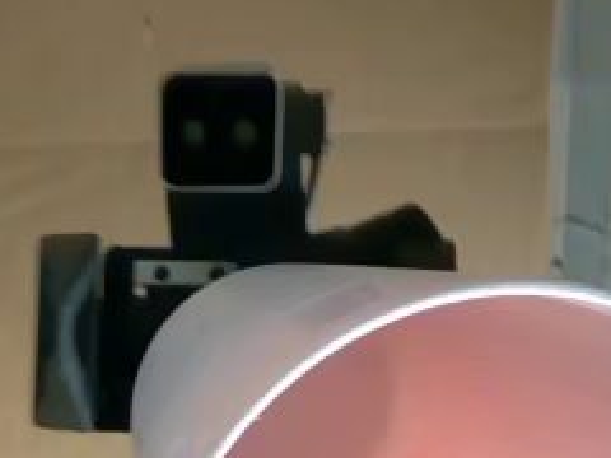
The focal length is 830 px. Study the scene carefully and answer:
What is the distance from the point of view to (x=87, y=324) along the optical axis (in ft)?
0.862

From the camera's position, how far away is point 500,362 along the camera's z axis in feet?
0.423

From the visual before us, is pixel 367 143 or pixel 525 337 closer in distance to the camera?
pixel 525 337

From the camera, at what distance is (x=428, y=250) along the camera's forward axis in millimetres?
272

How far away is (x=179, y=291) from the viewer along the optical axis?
0.951ft

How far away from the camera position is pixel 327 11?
2.764 ft

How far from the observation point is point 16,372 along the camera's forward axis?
2.798 ft

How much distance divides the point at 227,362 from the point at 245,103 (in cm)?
19.7

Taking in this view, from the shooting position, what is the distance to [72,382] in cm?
25.7

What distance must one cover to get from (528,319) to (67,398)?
0.178 meters

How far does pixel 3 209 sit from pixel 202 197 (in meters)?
0.599

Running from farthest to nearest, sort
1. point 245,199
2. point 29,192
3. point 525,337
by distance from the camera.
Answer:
point 29,192
point 245,199
point 525,337

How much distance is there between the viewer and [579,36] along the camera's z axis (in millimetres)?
3269

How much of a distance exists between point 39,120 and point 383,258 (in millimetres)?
625

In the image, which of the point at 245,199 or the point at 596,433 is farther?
the point at 245,199

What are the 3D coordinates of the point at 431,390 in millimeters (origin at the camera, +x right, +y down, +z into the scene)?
(20, 26, 139)

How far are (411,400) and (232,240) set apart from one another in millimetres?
162

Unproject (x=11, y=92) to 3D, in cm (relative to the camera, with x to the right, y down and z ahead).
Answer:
(-29.7, -13.9, 80.3)

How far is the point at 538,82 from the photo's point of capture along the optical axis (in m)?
0.887

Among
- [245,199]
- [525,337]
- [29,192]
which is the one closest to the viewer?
[525,337]

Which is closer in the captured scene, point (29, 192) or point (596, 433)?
point (596, 433)

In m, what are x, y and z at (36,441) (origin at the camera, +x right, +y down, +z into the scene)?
(-0.295, 0.235, 0.870)

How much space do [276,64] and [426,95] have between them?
0.155 metres
